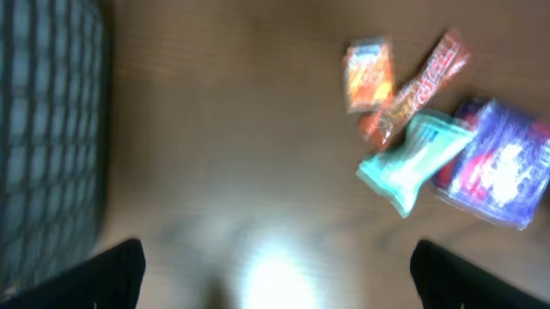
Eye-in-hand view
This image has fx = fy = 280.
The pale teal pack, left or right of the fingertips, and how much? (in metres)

right by 0.153

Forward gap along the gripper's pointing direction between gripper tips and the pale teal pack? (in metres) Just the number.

0.240

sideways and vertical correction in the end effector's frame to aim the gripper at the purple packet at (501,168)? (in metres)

right by 0.276 / down by 0.092

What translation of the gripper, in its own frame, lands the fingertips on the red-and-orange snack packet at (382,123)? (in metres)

right by 0.142 / down by 0.053 / forward by 0.284

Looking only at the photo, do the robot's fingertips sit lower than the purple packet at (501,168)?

yes

